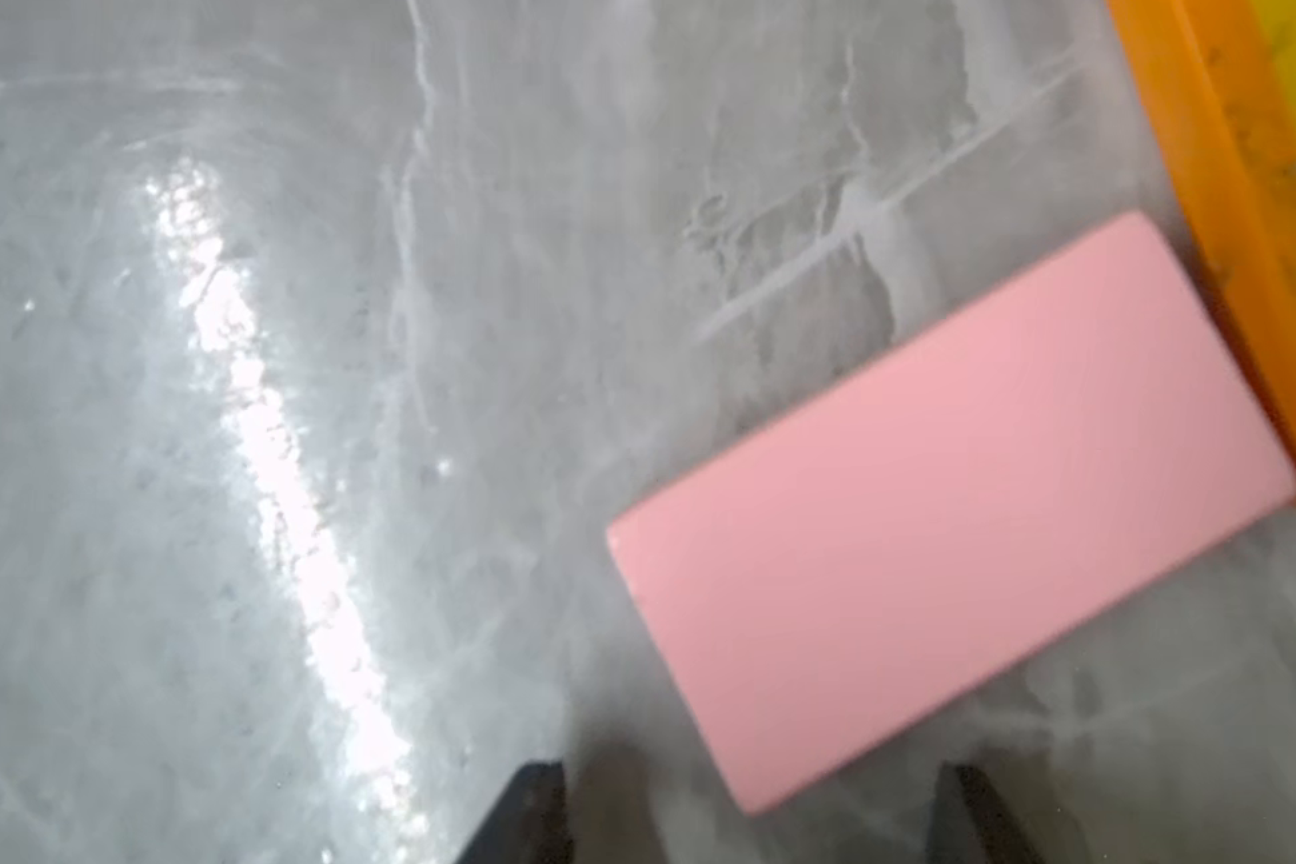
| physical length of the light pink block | 0.060 m |
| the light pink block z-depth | 0.085 m |
